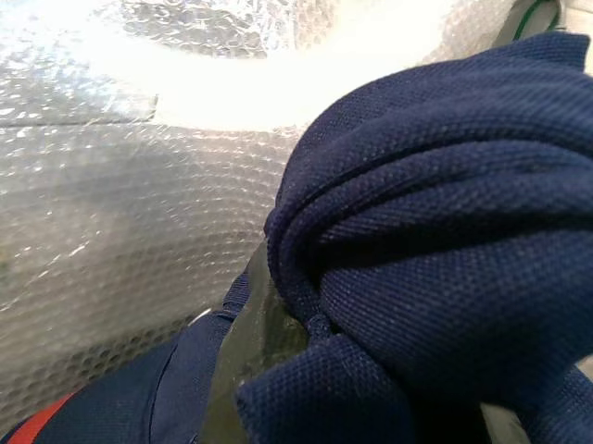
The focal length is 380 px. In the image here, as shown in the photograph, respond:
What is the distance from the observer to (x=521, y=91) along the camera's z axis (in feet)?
0.197

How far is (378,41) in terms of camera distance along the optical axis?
28.4cm

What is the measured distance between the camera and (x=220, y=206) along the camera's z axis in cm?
23.3

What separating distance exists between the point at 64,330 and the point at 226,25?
202 millimetres

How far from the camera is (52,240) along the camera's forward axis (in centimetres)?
19.8

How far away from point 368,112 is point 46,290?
8.75 inches

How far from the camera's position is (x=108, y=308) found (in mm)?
242

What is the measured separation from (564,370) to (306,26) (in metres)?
0.226

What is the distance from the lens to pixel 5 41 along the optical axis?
0.155 metres

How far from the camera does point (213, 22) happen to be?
0.194 metres

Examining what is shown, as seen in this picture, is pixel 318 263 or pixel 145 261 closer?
pixel 318 263

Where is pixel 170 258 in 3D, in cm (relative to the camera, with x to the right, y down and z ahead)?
(-8.6, 2.4, 24.9)

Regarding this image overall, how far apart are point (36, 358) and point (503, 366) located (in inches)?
10.29

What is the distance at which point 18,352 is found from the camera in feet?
0.723

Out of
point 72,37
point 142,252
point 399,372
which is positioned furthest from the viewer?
point 142,252

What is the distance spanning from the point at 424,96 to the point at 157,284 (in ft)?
0.771

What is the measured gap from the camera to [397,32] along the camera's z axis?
0.954 ft

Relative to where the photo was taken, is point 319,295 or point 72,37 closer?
point 319,295

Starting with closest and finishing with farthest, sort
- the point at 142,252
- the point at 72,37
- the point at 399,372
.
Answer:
the point at 399,372 < the point at 72,37 < the point at 142,252

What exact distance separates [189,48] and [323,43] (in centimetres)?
9.6

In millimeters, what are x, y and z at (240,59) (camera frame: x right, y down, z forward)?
(-34, -92, 211)

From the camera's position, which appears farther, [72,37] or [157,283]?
[157,283]

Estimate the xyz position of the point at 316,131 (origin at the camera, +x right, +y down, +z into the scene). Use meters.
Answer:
(0.003, -0.017, 0.069)
